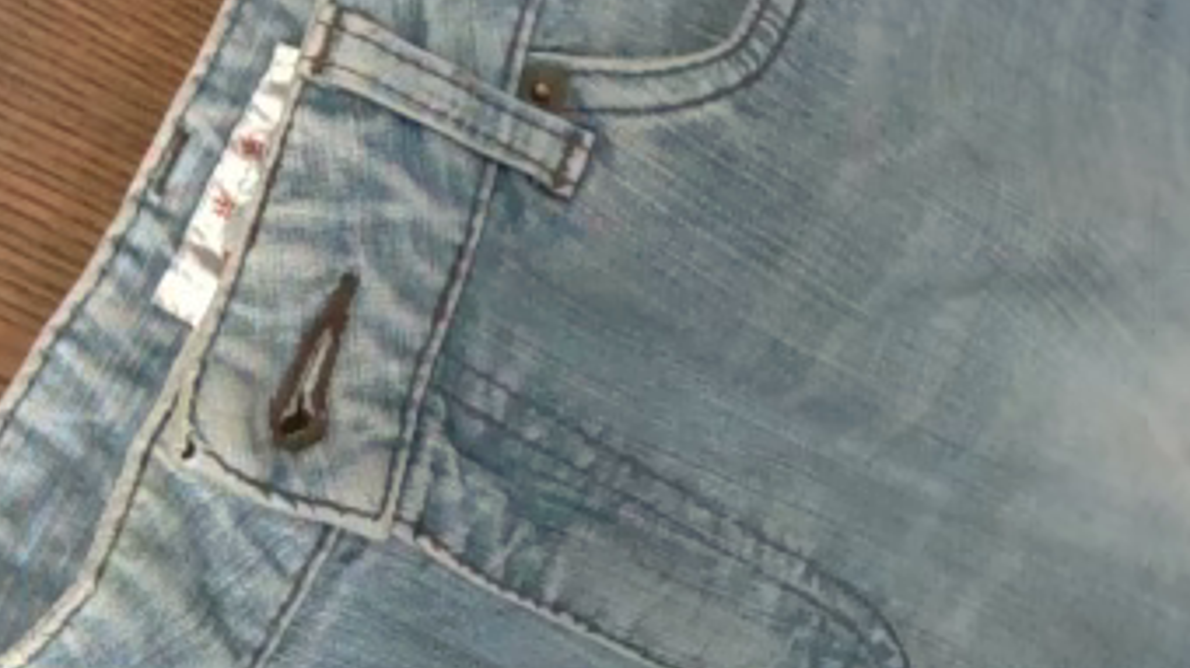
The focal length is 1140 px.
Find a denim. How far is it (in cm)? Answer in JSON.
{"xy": [960, 386], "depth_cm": 24.7}
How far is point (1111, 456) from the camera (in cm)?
26.9
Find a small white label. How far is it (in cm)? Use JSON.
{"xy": [232, 190], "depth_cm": 19.7}
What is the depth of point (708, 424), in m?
0.225
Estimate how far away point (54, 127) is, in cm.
19.1
